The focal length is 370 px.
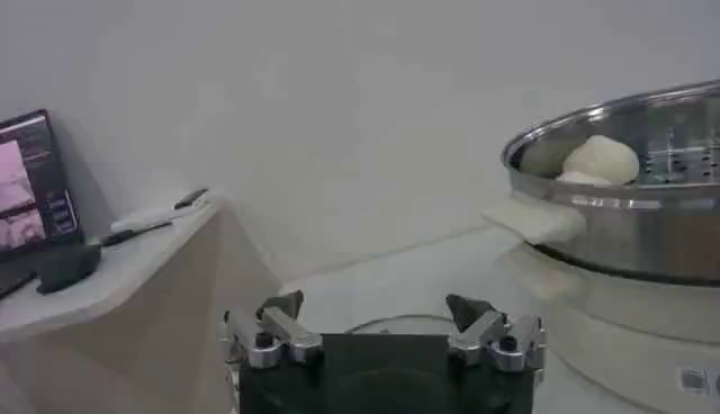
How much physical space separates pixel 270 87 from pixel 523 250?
493 mm

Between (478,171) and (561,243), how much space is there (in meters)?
0.40

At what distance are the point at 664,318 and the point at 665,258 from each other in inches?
2.27

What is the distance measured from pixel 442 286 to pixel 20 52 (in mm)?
826

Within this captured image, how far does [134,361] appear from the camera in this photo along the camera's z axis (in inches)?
34.26

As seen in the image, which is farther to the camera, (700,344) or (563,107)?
(563,107)

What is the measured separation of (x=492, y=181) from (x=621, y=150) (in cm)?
28.8

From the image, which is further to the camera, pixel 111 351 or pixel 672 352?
pixel 111 351

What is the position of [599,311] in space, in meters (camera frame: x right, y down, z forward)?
(0.204, 0.087, 0.312)

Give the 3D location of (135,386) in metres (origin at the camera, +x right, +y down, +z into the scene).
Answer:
(-0.542, 0.436, 0.899)

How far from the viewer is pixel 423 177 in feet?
2.28

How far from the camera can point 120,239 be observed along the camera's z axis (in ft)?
2.05

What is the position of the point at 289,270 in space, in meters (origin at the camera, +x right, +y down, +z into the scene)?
(-0.142, 0.132, 0.777)

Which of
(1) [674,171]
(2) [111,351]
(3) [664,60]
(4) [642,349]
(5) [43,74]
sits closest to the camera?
(4) [642,349]

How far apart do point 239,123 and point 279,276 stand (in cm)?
32.2

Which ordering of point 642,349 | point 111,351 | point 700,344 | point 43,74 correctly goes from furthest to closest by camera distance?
1. point 111,351
2. point 43,74
3. point 642,349
4. point 700,344

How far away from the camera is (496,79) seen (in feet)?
2.05

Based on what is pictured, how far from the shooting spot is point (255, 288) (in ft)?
2.61

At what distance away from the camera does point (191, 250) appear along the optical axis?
76.5cm

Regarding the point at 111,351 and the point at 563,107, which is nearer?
the point at 563,107

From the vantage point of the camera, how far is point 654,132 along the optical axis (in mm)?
433

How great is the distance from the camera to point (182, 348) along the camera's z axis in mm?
854

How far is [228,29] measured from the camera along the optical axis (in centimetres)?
61.9
